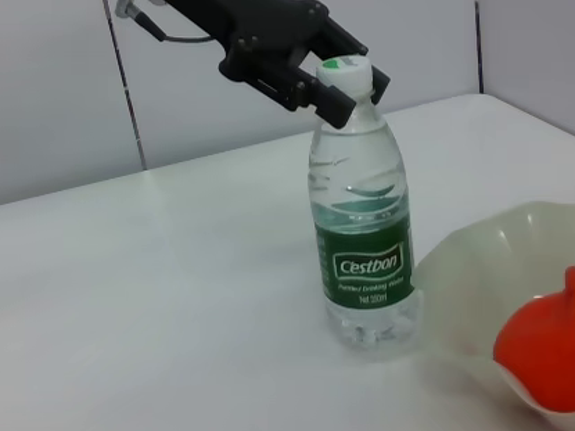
Quick one: depth of the spot at (x=4, y=211)? Give it in centimeters. Answer: Approximately 86.9 cm.
Work out how far the spot at (x=373, y=379) is from the spot at (x=340, y=426). Give it in centimeters. Answer: Around 4.7 cm.
Work out how far the spot at (x=78, y=191) is from the camera's viewpoint. Give it in centimeters. Answer: Somewhere near 88.8 cm.
How long would a straight line from the spot at (x=258, y=408) to the spot at (x=14, y=344) be? Give it in centimeters. Answer: 21.7 cm or so.
